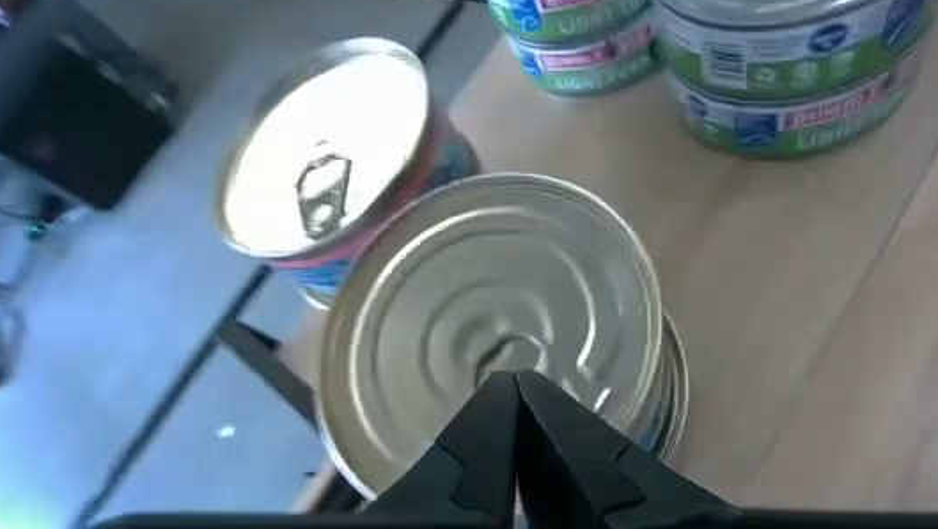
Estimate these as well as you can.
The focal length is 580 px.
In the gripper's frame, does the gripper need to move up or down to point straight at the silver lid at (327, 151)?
up
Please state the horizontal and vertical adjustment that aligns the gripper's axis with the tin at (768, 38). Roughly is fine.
right by 0.07 metres, then up by 0.07 metres
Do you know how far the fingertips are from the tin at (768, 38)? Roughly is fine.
approx 0.13 metres
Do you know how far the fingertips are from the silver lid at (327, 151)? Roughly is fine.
approx 0.12 metres
